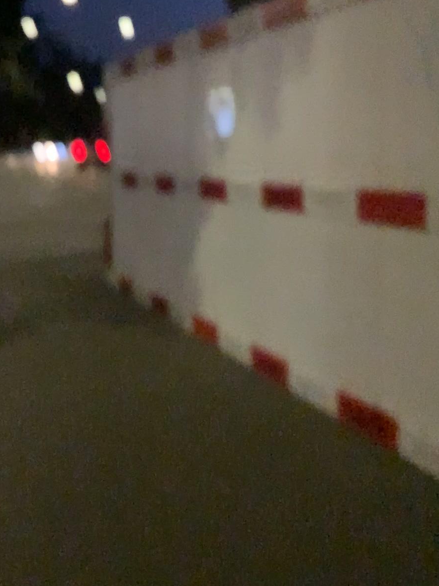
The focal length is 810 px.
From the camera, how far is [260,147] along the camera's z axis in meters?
4.64

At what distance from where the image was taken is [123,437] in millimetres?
3837

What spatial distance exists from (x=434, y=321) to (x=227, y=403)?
1432mm

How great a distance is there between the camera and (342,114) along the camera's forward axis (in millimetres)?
3806

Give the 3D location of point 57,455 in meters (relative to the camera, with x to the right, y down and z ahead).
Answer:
(-0.72, 0.71, 3.59)

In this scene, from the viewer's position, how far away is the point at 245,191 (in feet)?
15.9

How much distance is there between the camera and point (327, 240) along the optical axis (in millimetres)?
4012

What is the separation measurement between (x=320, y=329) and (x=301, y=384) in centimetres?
38

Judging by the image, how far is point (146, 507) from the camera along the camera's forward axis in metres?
3.08

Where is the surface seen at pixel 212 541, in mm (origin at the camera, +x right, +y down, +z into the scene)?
(-26, 840, 2830)

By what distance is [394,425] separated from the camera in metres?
3.60

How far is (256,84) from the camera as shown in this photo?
4.66 meters

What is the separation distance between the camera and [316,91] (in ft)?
13.2

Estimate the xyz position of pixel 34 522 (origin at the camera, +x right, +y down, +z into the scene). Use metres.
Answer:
(-0.67, 0.82, 2.95)
